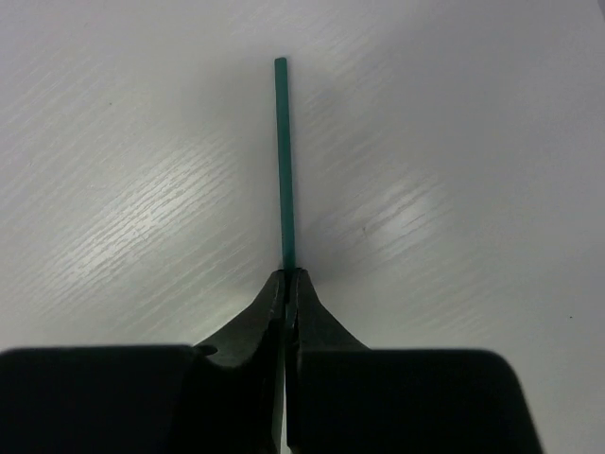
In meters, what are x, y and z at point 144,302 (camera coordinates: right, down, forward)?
(-0.066, 0.030, 0.153)

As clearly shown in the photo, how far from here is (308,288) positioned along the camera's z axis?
0.118 metres

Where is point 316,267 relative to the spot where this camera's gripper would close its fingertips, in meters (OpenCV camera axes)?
(0.010, -0.004, 0.002)

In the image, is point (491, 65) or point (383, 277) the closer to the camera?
point (491, 65)

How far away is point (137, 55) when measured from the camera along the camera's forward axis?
0.407 feet

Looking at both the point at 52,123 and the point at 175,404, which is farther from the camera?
the point at 52,123

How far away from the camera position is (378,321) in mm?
161

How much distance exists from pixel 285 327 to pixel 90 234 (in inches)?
3.81

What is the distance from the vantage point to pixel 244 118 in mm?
132

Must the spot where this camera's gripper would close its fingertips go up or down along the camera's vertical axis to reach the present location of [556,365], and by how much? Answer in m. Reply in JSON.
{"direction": "down", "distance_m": 0.044}

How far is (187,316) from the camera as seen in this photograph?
0.156 metres

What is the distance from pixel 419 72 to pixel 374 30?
0.021 metres

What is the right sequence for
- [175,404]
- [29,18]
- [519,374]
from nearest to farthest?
[175,404] < [29,18] < [519,374]

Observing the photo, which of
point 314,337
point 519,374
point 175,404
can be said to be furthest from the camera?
point 519,374

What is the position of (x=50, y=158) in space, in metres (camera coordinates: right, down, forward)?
(-0.092, -0.026, 0.133)

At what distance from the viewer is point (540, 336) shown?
167mm

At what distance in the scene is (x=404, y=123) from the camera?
13.5 cm

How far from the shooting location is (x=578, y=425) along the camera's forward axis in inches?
7.28

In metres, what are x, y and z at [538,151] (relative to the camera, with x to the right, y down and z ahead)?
(0.089, -0.030, 0.140)

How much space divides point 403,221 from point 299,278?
48 mm

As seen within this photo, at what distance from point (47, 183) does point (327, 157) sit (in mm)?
103

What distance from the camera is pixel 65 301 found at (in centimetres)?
15.1

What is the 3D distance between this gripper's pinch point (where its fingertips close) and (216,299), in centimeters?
3.3

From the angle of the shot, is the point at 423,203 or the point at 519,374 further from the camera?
the point at 519,374

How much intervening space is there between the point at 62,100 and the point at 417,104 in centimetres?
12.4

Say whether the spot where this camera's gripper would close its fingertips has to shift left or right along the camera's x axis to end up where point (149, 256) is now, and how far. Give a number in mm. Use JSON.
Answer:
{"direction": "left", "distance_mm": 56}

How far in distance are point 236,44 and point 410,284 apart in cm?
11.2
